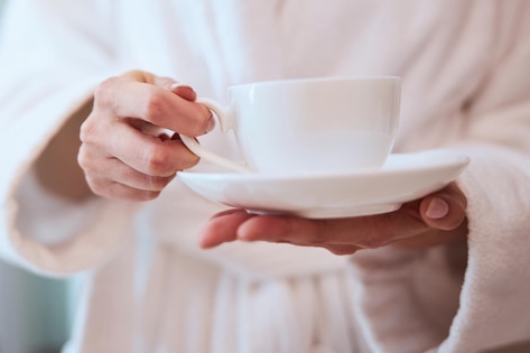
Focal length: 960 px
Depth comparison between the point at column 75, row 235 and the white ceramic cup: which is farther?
the point at column 75, row 235
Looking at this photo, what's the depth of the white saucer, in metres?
0.472 m
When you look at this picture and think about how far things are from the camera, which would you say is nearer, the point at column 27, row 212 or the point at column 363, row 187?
the point at column 363, row 187
